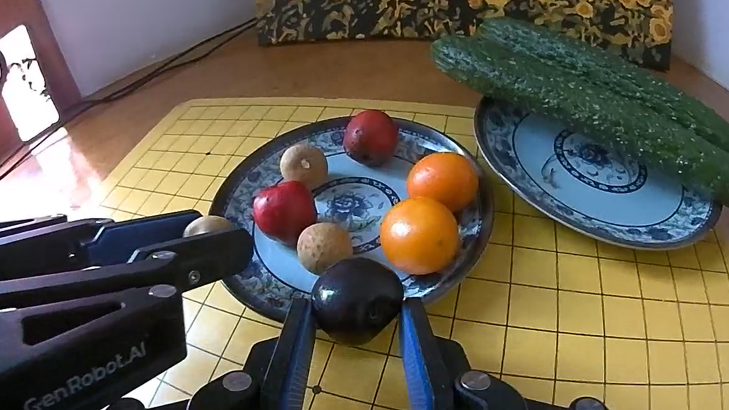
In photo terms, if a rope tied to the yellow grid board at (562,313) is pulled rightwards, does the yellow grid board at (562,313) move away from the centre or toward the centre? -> away from the centre
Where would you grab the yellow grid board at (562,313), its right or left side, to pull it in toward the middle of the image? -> left
